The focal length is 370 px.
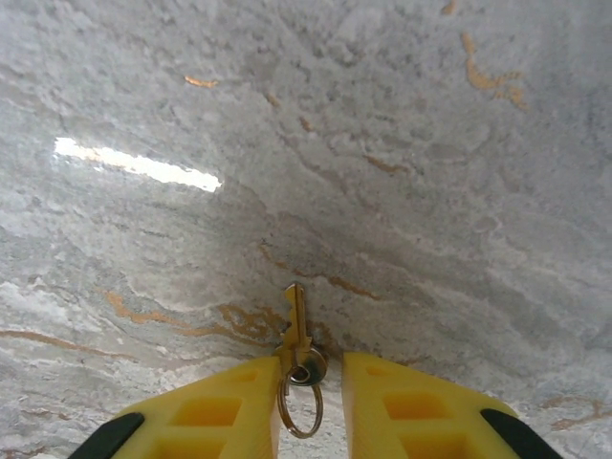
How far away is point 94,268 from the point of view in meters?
0.082

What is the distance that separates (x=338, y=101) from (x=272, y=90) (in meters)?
0.011

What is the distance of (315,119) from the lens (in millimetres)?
65

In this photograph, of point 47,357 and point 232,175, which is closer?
point 232,175

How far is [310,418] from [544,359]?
0.061m

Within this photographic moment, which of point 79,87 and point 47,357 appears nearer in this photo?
point 79,87

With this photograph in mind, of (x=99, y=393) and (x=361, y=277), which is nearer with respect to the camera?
(x=361, y=277)

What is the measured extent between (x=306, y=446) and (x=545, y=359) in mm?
69

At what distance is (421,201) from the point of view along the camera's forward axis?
0.233 feet

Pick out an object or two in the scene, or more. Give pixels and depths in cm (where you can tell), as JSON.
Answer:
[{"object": "grey marble table", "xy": [402, 143], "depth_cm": 6.6}, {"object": "small brass key", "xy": [296, 320], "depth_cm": 8.5}, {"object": "wire ring", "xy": [285, 413]}]

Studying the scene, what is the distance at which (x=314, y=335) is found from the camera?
0.290 feet

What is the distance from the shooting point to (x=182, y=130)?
0.067 m

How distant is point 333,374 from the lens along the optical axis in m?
0.094

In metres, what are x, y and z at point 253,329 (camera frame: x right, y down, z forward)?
(-0.013, 0.024, 0.088)

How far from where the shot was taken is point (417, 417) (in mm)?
73

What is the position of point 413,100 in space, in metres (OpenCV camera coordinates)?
(0.018, -0.022, 0.063)

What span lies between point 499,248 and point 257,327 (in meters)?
0.056

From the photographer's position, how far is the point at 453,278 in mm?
79
